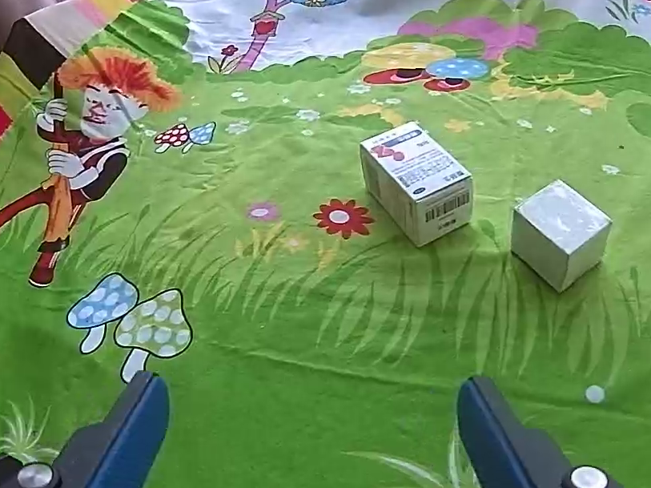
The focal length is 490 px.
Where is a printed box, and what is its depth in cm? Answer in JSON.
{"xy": [415, 181], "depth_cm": 27.5}
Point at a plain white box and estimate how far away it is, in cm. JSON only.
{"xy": [561, 232], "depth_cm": 23.6}
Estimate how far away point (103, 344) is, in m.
0.29
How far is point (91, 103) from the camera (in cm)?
43.7
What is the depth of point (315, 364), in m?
0.26
